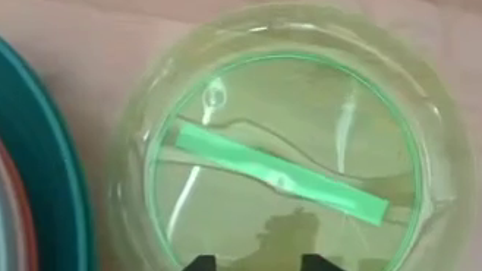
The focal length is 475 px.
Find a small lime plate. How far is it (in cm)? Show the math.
Location: (289, 175)
Opposite edges: (115, 247), (451, 101)
Span in the image = sqrt((451 - 115)^2 + (247 - 101)^2) = 366 px
Actual span: about 16.8 cm
Depth = focal length * actual span / span in the image = 475 * 16.8 / 366 = 21.8 cm
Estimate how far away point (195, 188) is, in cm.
22.0
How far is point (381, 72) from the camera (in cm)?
21.7
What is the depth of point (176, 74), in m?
0.228
